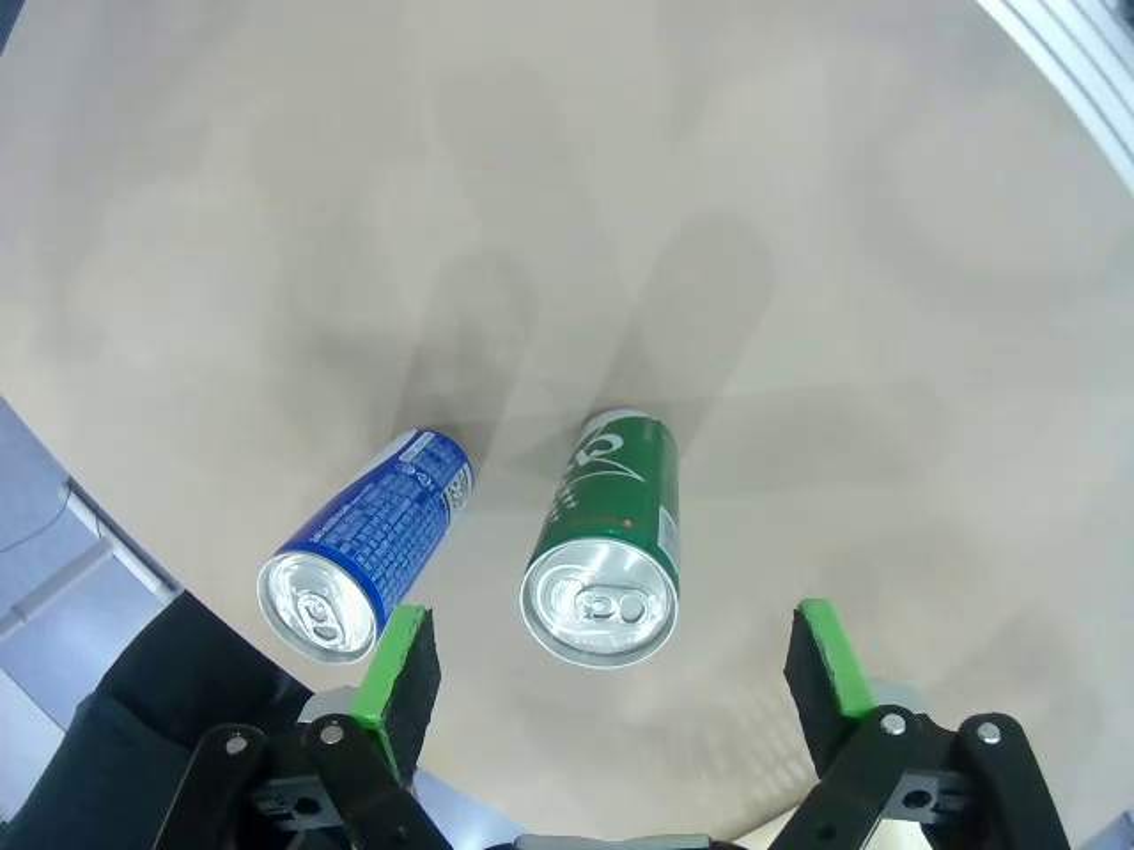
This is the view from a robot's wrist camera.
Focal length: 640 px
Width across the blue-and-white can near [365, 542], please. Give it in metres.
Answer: 0.05 m
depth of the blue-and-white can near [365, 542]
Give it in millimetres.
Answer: 234 mm
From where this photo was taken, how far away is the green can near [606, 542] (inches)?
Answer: 8 in
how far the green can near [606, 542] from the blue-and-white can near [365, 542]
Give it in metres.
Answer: 0.10 m
